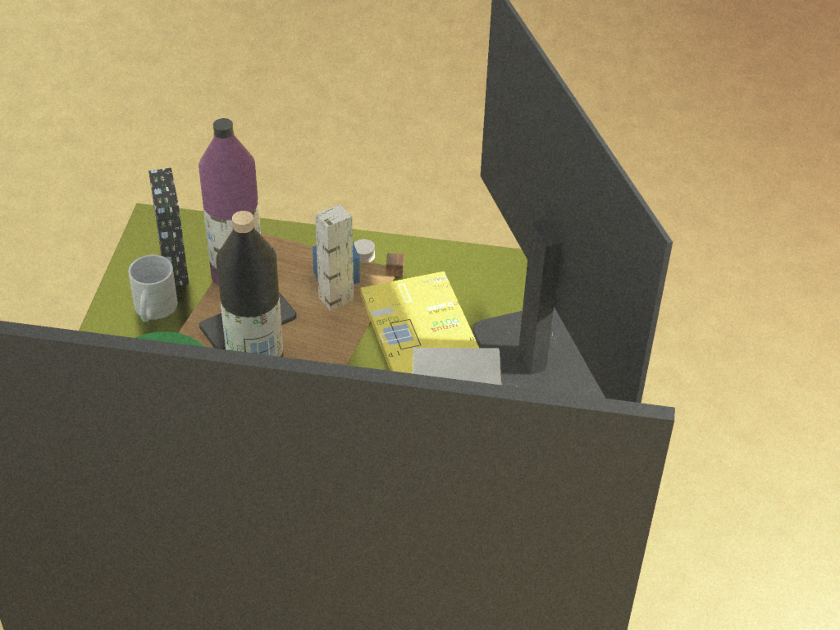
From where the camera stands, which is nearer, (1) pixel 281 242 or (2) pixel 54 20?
(1) pixel 281 242

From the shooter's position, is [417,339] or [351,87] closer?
[417,339]

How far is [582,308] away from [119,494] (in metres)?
0.688

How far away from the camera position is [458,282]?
2.381m

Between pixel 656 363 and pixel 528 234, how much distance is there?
122.9 cm

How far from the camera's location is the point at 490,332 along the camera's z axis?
2.287m

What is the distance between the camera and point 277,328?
7.051ft

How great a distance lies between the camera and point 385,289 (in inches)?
92.04

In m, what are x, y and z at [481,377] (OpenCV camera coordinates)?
(0.092, 0.093, 2.112)

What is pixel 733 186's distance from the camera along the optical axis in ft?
12.389

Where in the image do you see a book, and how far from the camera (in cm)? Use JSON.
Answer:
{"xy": [416, 317], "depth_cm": 229.4}

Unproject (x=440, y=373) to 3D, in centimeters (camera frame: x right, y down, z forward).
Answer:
(3.1, 8.7, 211.6)

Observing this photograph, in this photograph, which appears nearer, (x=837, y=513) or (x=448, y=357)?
(x=448, y=357)

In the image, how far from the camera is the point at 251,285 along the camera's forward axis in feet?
6.724

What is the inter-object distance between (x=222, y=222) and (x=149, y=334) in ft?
0.696

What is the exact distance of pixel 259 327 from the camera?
2114 mm

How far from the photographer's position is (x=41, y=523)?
1.930 meters

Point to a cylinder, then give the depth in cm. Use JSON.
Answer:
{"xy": [365, 250], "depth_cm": 240.0}

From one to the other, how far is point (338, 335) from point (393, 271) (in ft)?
0.538
